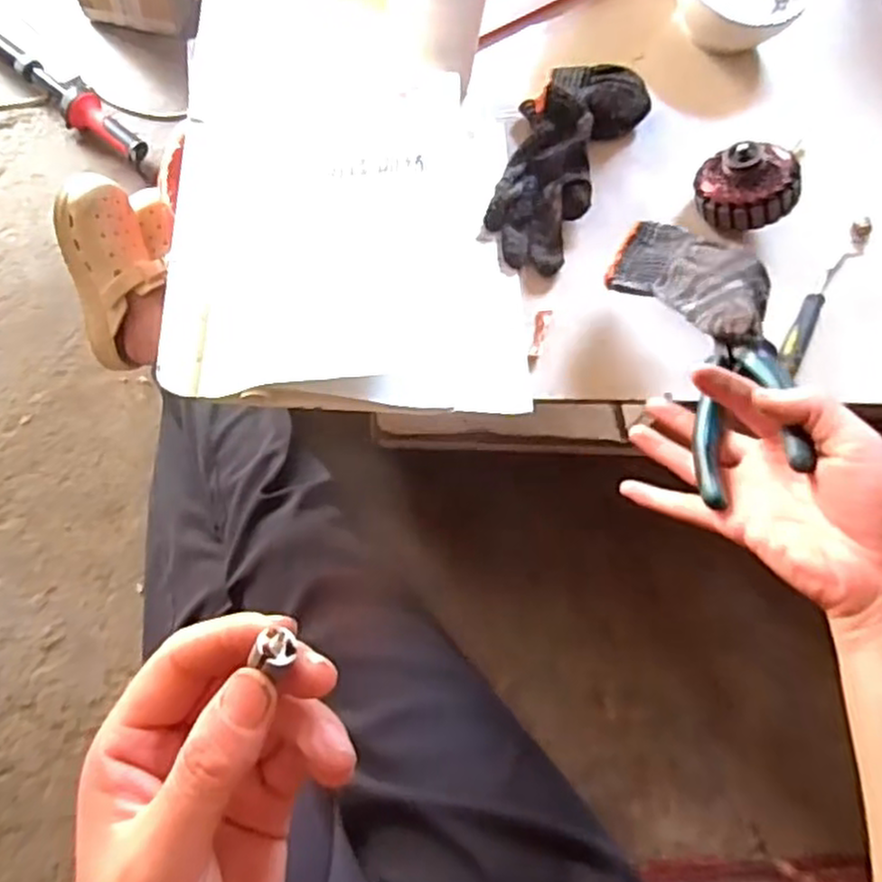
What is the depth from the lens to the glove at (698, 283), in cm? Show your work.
Opposite edges: (623, 241), (766, 311)
Physical size across the view ~ 11.2 cm
Size in the image = sqrt((766 - 623)**2 + (311 - 241)**2) = 159 px
Focal length ~ 720 px
Distance = focal length * physical size / size in the image = 720 * 11.2 / 159 = 50.7 cm
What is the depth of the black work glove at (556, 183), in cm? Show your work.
Opposite edges: (623, 65), (508, 268)
Physical size across the view ~ 20.8 cm
Size in the image = sqrt((623 - 508)**2 + (268 - 65)**2) = 233 px
Distance = focal length * physical size / size in the image = 720 * 20.8 / 233 = 64.3 cm
